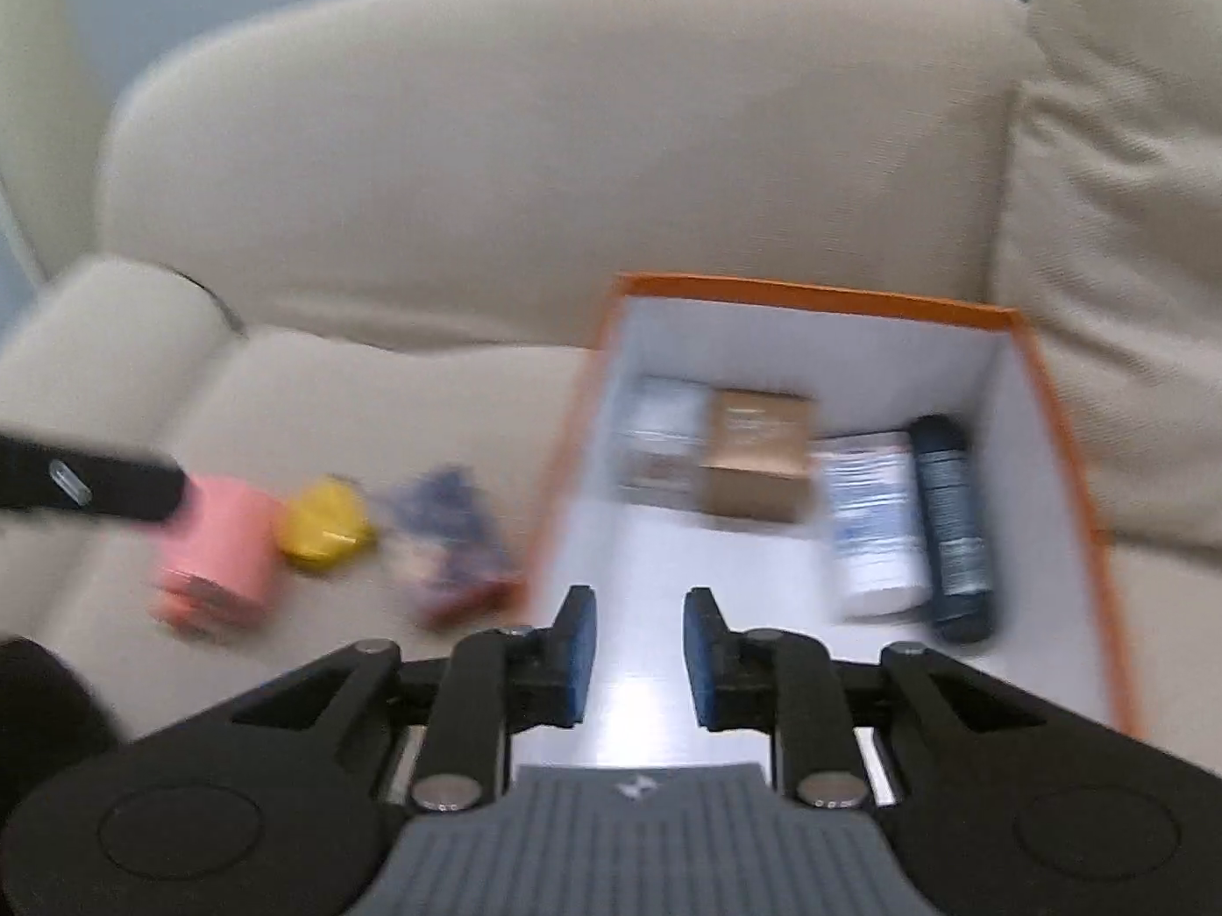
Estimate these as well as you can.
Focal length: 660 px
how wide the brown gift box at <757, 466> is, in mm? 59 mm
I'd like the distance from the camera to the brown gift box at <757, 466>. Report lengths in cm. 34.7 cm
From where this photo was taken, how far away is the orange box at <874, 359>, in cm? 35.0 cm
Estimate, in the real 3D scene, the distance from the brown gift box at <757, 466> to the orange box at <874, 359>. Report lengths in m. 0.091 m
